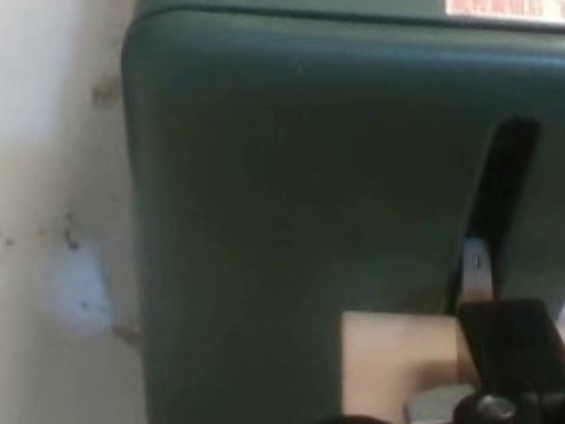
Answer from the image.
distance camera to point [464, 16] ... 0.183 metres
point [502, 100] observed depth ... 0.185 metres
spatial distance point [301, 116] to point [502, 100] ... 0.031 metres
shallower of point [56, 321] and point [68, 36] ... point [56, 321]
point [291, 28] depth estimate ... 0.182 metres
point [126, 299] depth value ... 0.333 metres
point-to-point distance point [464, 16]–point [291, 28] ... 0.027 metres
